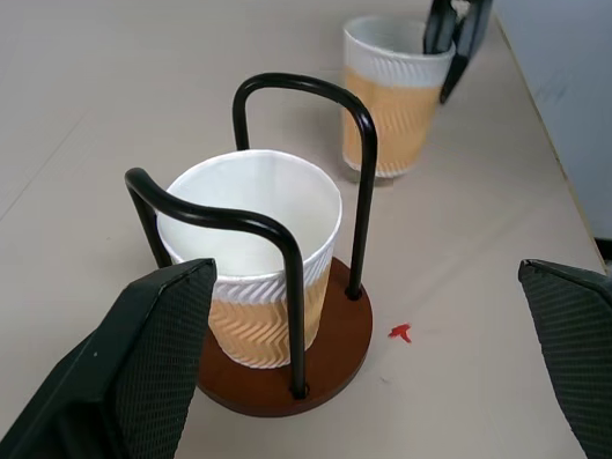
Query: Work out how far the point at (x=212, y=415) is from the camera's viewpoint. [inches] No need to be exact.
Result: I'd estimate 9 in.
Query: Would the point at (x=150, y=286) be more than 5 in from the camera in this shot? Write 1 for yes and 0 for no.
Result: 0
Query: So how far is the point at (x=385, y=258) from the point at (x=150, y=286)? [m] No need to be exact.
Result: Looks like 0.22 m.
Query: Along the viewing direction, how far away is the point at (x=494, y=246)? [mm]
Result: That's 291 mm.
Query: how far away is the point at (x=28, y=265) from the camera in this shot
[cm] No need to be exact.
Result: That's 28 cm.
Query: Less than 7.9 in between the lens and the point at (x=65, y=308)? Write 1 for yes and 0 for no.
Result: 0
